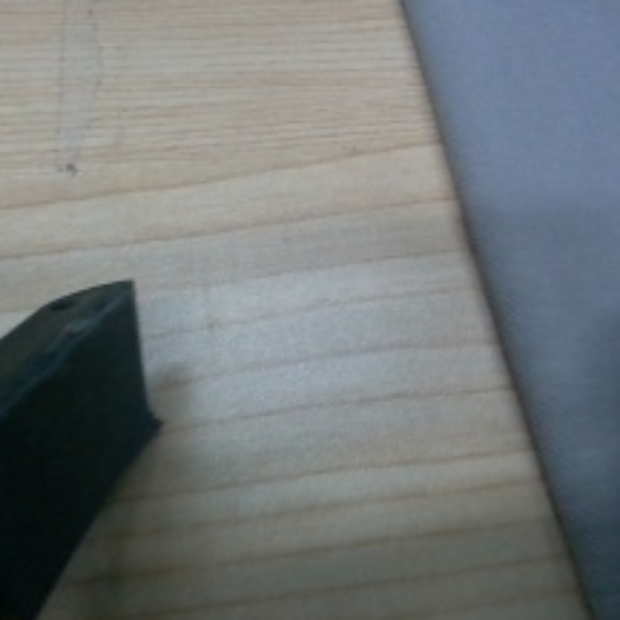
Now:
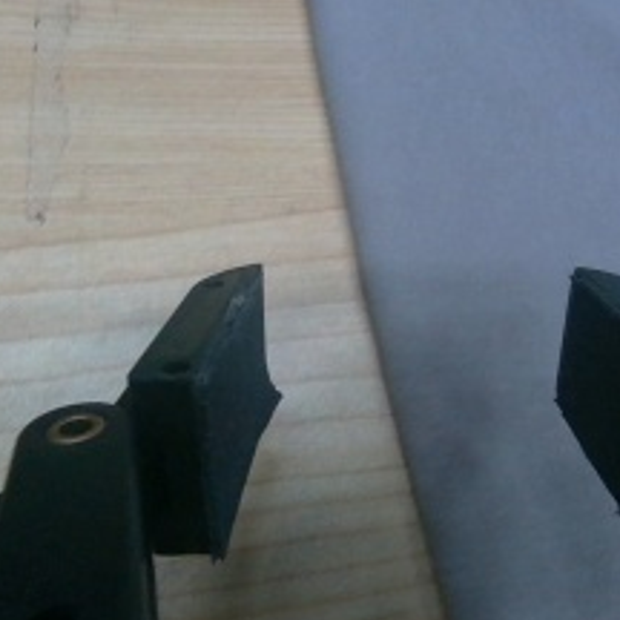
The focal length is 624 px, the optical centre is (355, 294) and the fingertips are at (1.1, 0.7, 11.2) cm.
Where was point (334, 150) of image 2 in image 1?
[415, 80]
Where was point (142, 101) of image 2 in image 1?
[182, 34]
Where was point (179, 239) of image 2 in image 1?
[226, 188]
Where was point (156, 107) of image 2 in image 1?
[198, 40]
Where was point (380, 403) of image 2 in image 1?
[485, 374]
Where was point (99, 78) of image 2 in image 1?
[134, 11]
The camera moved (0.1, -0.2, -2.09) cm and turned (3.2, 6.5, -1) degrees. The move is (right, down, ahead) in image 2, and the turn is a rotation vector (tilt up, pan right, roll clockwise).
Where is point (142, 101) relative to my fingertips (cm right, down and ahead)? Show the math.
Same point in image 1: (182, 34)
Lens distortion: small
Corrected for the turn = (182, 34) rotated by (-3.2, -6.5, 1) degrees = (112, 61)
Disparity in y = 61 - 101 = -40 px
Pixels from centre = 61 - 294 = -233 px
Depth = (focal length · move down - pixels from centre · move ahead) / disparity = (624 · (-0.2) - (-233) · (-2.09)) / (-40) = (-124.8 - 486.97) / (-40) = -611.77 / (-40) = 15.3 cm
Right of the camera = (x - centre x) · depth / focal length = (142 - 355) · 15.3 / 624 = -5.2 cm
Down from the camera = (y - centre y) · depth / focal length = (101 - 294) · 15.3 / 624 = -4.7 cm
From the fingertips = (right, down, depth) - fingertips = (-5.2, -4.7, 15.3) - (1.1, 0.7, 11.2) = (-6.3, -5.4, 4.1) cm
Would the fingertips close on that exact spot? no
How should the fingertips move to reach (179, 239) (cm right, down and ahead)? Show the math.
Same point in image 1: (226, 188)
Lens distortion: small
Corrected for the turn = (226, 188) rotated by (-3.2, -6.5, 1) degrees = (153, 218)
Disparity in x = 153 - 179 = -26 px
Pixels from centre = 153 - 355 = -202 px
Depth = (focal length · move right - pixels from centre · move ahead) / disparity = (624 · 0.1 - (-202) · (-2.09)) / (-26) = (62.4 - 422.18) / (-26) = -359.78 / (-26) = 13.8 cm
Right of the camera = (x - centre x) · depth / focal length = (179 - 355) · 13.8 / 624 = -3.9 cm
Down from the camera = (y - centre y) · depth / focal length = (239 - 294) · 13.8 / 624 = -1.2 cm
From the fingertips = (right, down, depth) - fingertips = (-3.9, -1.2, 13.8) - (1.1, 0.7, 11.2) = (-5.0, -1.9, 2.6) cm
Would the fingertips close on that exact spot? no
